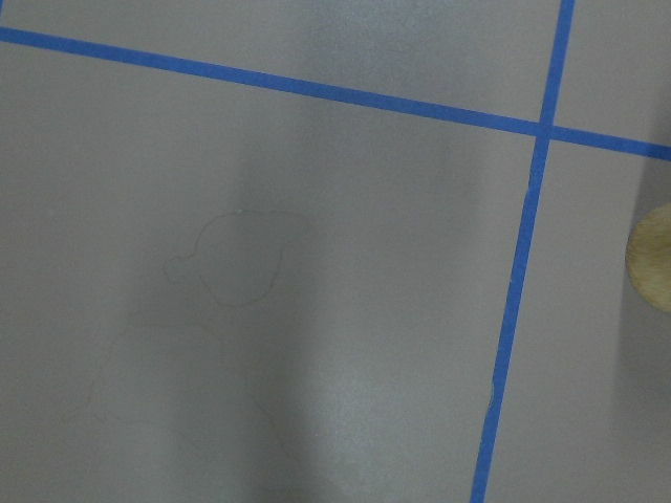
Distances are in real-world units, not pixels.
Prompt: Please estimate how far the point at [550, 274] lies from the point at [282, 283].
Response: They're about 189 millimetres apart.

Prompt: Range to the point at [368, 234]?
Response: Estimated at 342 millimetres.

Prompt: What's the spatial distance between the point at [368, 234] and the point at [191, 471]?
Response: roughly 209 millimetres

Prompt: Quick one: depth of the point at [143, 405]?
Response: I'd say 342 millimetres.

